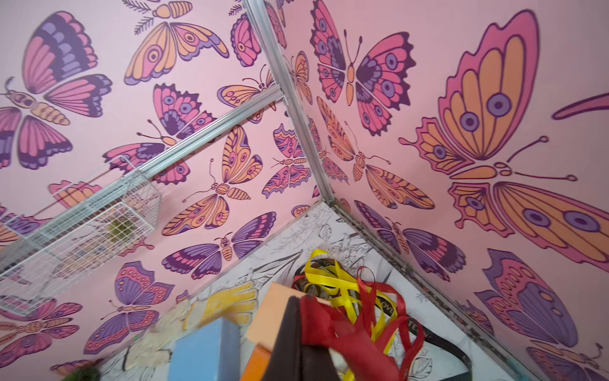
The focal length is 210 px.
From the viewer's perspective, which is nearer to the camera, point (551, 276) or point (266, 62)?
point (551, 276)

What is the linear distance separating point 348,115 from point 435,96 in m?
0.193

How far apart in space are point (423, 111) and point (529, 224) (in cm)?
16.6

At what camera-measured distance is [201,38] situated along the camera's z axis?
0.500 meters

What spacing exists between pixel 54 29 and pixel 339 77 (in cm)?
54.8

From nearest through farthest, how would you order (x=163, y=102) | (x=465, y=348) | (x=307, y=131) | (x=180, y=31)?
(x=465, y=348) → (x=180, y=31) → (x=163, y=102) → (x=307, y=131)

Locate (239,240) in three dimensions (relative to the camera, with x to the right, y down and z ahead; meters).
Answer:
(-0.211, 0.177, 0.753)

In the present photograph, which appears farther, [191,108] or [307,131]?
[307,131]

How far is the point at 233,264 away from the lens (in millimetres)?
774

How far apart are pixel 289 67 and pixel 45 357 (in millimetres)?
1033

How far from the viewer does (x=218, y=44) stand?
1.697ft

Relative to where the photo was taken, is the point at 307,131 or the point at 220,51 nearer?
the point at 220,51

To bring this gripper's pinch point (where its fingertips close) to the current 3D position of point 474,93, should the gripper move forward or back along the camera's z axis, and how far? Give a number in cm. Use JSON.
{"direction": "forward", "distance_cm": 11.8}

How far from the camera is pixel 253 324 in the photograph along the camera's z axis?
0.498 m

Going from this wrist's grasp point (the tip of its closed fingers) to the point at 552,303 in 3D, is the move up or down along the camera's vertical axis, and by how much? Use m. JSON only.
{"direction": "down", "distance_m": 0.084}

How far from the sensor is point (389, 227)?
0.547 m

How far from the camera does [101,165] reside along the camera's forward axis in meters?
0.513

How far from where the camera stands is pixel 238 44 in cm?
53.4

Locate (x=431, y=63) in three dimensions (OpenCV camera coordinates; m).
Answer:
(0.146, -0.126, 0.236)

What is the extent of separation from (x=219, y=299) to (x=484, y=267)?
0.654 m

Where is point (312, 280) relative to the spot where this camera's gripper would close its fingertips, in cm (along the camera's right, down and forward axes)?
(3.4, 16.9, 43.9)

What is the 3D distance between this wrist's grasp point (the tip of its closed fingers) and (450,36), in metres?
0.261

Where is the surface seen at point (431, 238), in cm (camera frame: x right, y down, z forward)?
(25.4, 9.3, 40.9)

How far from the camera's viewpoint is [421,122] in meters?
0.288

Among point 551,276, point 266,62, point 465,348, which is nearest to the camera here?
point 551,276

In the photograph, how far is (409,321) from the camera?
1.444 ft

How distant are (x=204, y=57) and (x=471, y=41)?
0.530 metres
